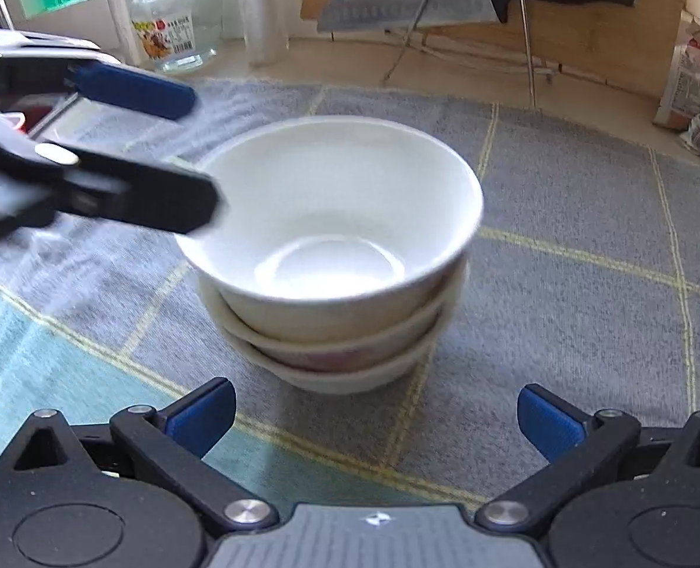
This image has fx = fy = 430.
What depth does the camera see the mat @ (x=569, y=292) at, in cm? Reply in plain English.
The distance between the lens and the mat @ (x=569, y=292) is 22.6cm.
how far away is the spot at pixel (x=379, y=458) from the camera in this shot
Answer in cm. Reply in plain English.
The z-distance from the camera to the spot at pixel (x=379, y=458) is 18.1cm.
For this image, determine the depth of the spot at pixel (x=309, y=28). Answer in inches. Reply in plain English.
Looking through the camera, the spot at pixel (x=309, y=28) is about 18.6in away.
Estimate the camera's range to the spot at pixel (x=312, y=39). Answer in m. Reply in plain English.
From where the picture was taken, the spot at pixel (x=312, y=39) is about 0.483m away.
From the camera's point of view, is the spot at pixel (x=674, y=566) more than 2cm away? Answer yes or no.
Yes
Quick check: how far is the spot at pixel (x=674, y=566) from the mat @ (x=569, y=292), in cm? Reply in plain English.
The distance from the spot at pixel (x=674, y=566) to the mat @ (x=569, y=292) is 21.5cm.
